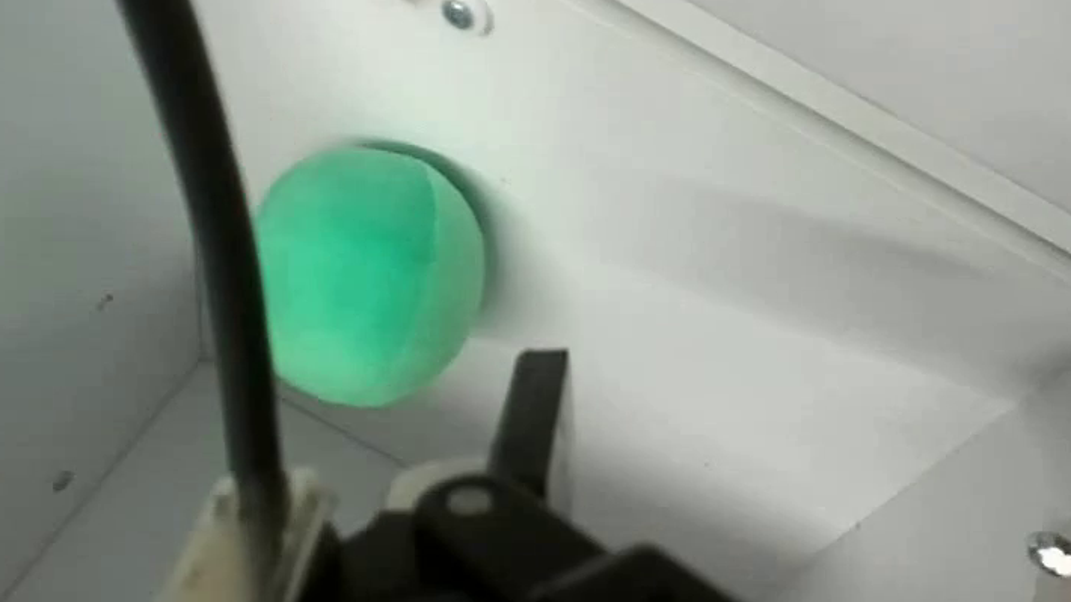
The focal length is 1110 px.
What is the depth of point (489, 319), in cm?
33.9
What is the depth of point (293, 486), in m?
0.115
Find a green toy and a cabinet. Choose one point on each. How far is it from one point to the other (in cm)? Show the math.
Green toy: at (373, 275), depth ≈ 26.5 cm
Cabinet: at (681, 231), depth ≈ 27.7 cm
Difference across the image ≈ 7.4 cm
Depth difference = 27.7 - 26.5 = 1.2 cm
Distance = √(difference across the image² + depth difference²) = √(7.4² + 1.2²) = 7.5 cm
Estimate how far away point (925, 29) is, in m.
0.251
